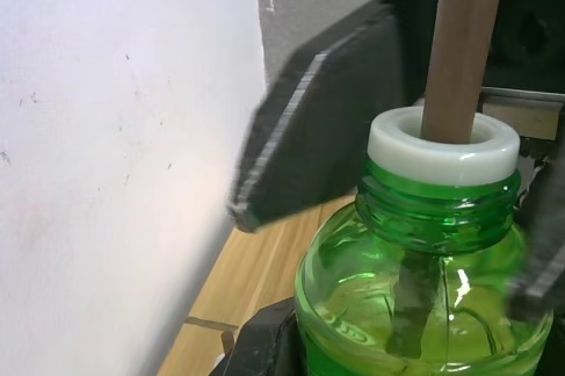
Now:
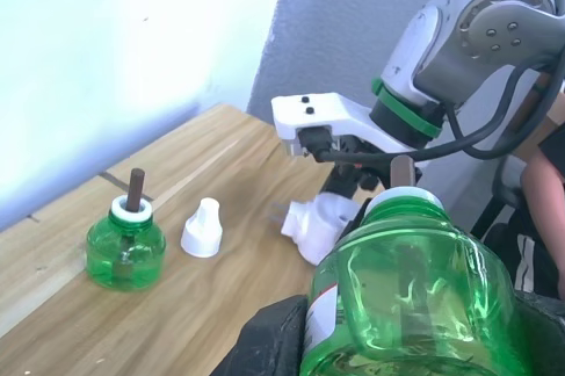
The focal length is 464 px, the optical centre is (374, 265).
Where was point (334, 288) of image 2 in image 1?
moved
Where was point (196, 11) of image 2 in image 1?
[203, 126]
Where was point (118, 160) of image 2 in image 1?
[194, 298]
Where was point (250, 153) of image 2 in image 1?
[300, 233]
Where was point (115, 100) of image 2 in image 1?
[170, 248]
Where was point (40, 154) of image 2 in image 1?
[133, 336]
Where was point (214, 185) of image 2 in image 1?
[283, 284]
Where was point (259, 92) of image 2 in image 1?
hidden
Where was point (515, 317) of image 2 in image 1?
on the gripper
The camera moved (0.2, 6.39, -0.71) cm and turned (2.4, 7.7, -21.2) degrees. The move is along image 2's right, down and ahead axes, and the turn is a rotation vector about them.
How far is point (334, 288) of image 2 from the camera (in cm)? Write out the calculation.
In image 1: it moved, so can't triangulate
Estimated depth ≈ 8.2 cm
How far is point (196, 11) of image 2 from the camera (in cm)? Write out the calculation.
In image 1: (203, 126)
Lens distortion: small
With the camera's turn undone = (203, 126) rotated by (-2.4, -7.7, 21.2) degrees = (195, 74)
Parallax in y = 74 − 11 = 63 px
Pixels from centre = 74 − 265 = -191 px
Depth = (focal length × move down − pixels from centre × move ahead) / parallax = (464 × 6.39 − (-191) × (-0.71)) / 63 = (2964.96 − 135.61) / 63 = 2829.35 / 63 = 44.9 cm
